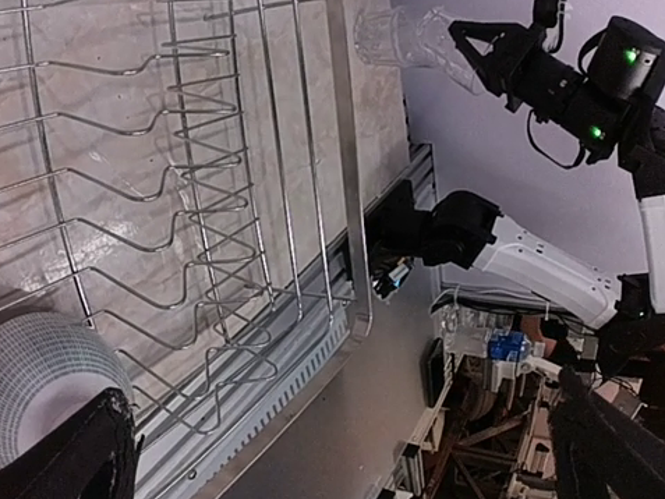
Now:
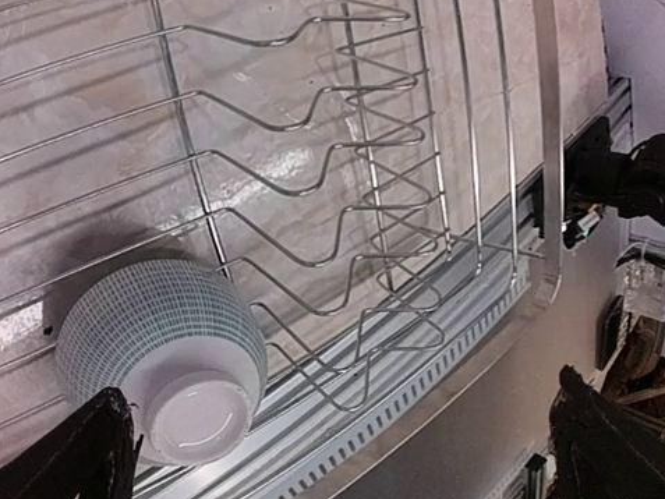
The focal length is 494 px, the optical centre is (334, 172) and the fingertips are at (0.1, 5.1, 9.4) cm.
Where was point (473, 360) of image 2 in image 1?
[306, 389]
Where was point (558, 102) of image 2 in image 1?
[357, 170]
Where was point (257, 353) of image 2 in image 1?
[127, 390]
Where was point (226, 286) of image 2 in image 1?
[94, 334]
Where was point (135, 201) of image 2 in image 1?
[12, 263]
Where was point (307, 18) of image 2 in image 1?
[148, 106]
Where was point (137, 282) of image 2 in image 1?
[24, 331]
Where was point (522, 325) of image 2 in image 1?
[343, 357]
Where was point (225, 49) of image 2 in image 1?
[83, 132]
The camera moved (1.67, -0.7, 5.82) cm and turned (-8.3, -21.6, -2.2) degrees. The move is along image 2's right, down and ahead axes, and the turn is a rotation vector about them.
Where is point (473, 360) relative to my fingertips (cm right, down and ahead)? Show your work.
Same point in image 1: (306, 389)
Lens distortion: significant, but it mostly cancels in the depth
Without the rotation = (306, 389) rotated by (8.3, 21.6, 2.2) degrees = (487, 318)
Parallax in y = 318 - 360 = -42 px
Pixels from centre = 318 - 172 = 146 px
Depth = (focal length * move down - pixels from centre * move ahead) / parallax = (494 * (-0.7) - 146 * 5.82) / (-42) = (-345.8 - 849.72) / (-42) = -1195.52 / (-42) = 28.5 cm
Right of the camera ≈ 8.7 cm
Down from the camera ≈ 11.8 cm
From the fingertips = (right, down, depth) - fingertips = (8.7, 11.8, 28.5) - (0.1, 5.1, 9.4) = (8.6, 6.7, 19.1) cm
Between the fingers? no
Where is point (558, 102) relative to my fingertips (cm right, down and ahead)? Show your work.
Same point in image 1: (357, 170)
Lens distortion: too large to triangulate
Estimated depth ≈ 26.9 cm
Right of the camera ≈ 13.2 cm
Down from the camera ≈ -4.1 cm
From the fingertips = (right, down, depth) - fingertips = (13.2, -4.1, 26.9) - (0.1, 5.1, 9.4) = (13.1, -9.2, 17.5) cm
Between the fingers? no
